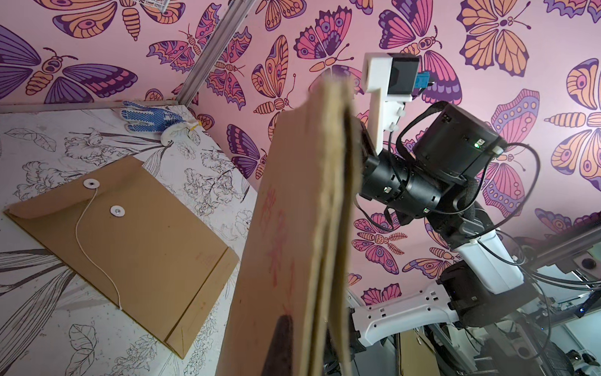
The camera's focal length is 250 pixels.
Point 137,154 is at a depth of 0.582 m.
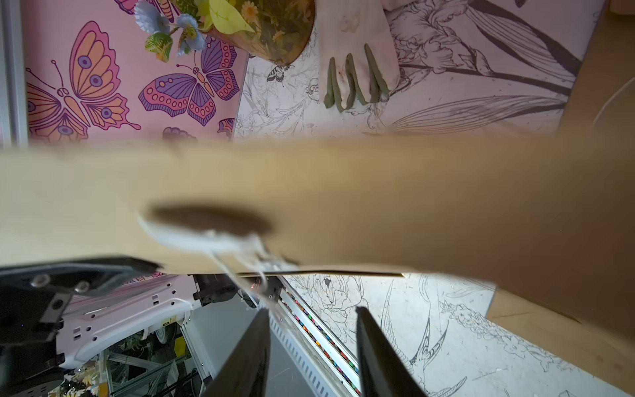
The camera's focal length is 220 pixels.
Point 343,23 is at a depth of 0.375 m.
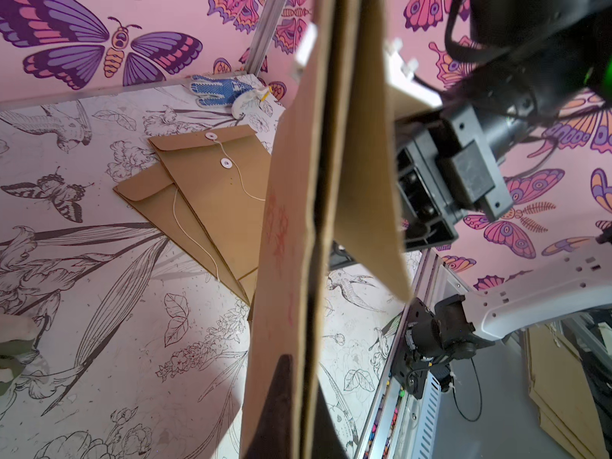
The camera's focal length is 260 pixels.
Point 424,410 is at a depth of 0.487 m.
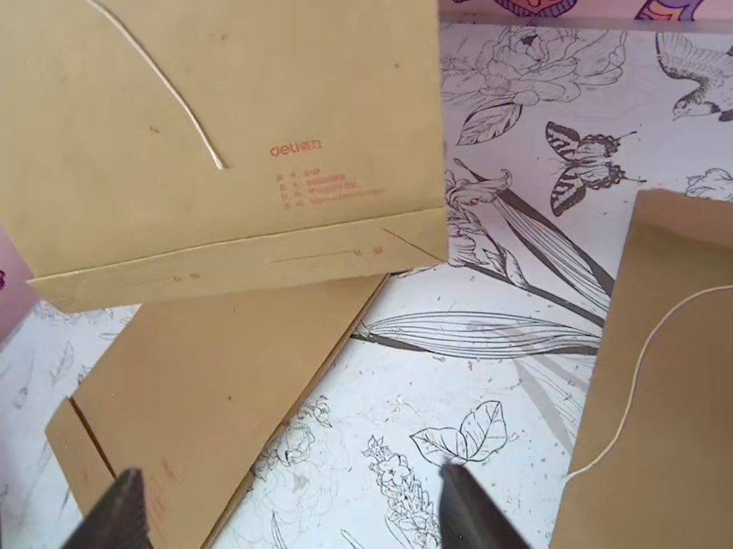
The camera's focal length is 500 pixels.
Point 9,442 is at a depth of 0.519 m.
